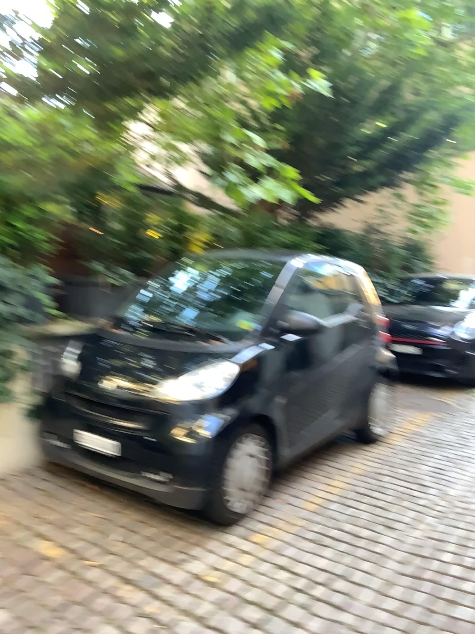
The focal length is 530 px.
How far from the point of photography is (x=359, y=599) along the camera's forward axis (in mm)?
2215

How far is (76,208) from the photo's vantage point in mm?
4094

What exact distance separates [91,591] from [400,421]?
10.6ft

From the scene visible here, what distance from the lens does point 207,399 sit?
8.89 feet

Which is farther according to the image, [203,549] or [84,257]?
[84,257]

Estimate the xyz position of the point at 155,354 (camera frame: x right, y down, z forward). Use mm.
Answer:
(-443, 242, 2895)

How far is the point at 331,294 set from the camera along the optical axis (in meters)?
4.15

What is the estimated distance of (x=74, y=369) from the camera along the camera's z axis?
9.83 ft

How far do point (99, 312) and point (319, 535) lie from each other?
223 centimetres

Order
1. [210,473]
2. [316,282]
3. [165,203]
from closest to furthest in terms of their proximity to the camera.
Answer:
[210,473] → [316,282] → [165,203]

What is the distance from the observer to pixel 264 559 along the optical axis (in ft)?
8.09

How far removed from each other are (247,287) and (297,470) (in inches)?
66.1

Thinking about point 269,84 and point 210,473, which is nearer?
point 210,473

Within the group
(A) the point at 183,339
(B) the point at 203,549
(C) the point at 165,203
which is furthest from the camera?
(C) the point at 165,203

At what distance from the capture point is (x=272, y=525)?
9.14ft

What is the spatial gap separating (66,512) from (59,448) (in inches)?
14.3

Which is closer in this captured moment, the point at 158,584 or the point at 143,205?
the point at 158,584

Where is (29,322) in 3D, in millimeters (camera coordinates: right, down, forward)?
(-1437, 83, 3660)

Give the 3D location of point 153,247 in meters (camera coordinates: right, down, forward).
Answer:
(-0.77, -0.58, 4.88)

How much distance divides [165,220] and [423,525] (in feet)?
11.1

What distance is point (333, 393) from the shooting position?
12.9 ft

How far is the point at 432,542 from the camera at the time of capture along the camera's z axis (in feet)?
8.73

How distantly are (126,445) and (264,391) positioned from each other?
0.90 metres
